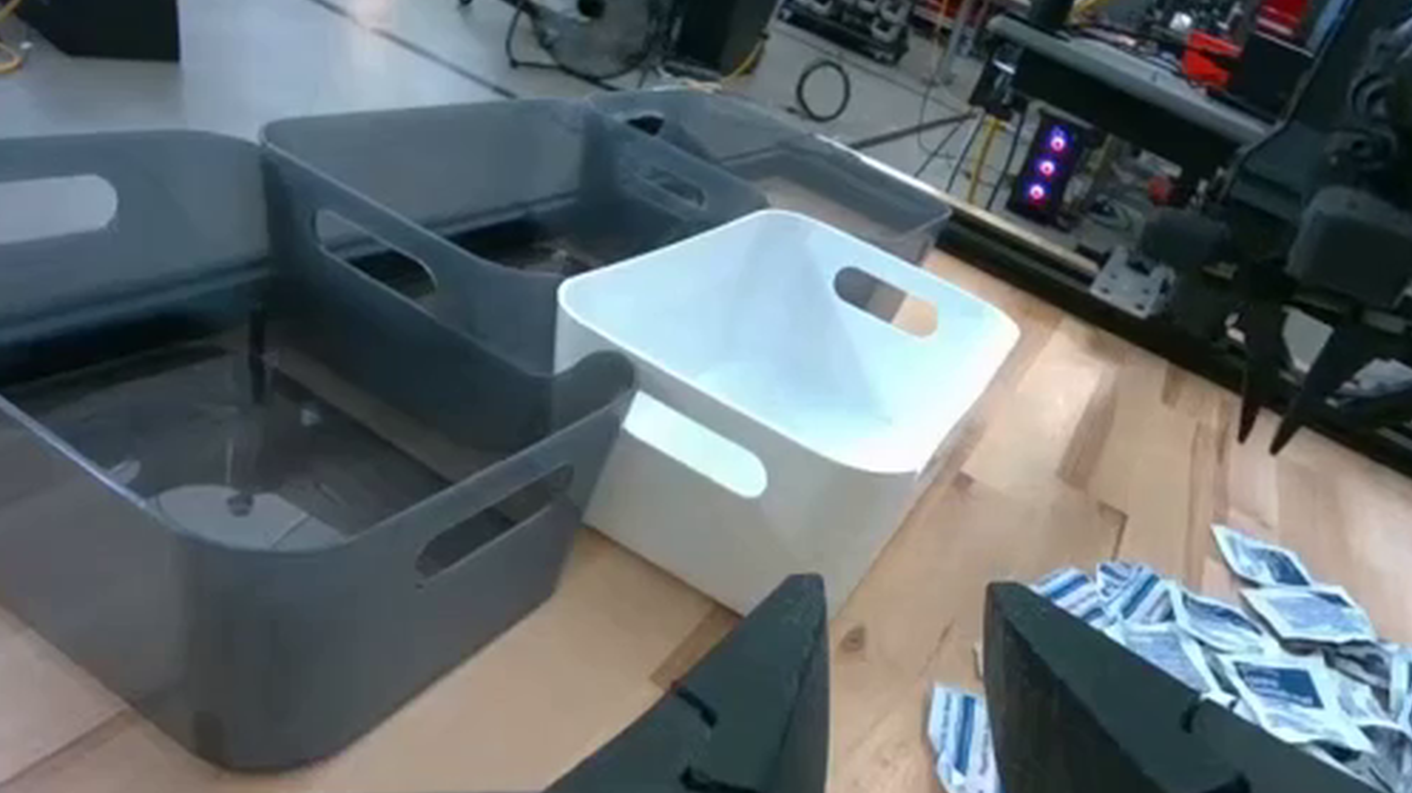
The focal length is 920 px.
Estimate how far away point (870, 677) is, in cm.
36.0
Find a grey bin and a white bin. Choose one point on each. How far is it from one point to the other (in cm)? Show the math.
Grey bin: pixel (251, 481), depth ≈ 34.4 cm
White bin: pixel (802, 405), depth ≈ 48.0 cm
Gap in the image plane ≈ 20.7 cm
Depth gap = 48.0 − 34.4 = 13.6 cm
Straight-line distance = √(gap in the image plane² + depth gap²) = √(20.7² + 13.6²) = 24.8 cm
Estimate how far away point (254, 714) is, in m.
0.228
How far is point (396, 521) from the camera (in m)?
0.222
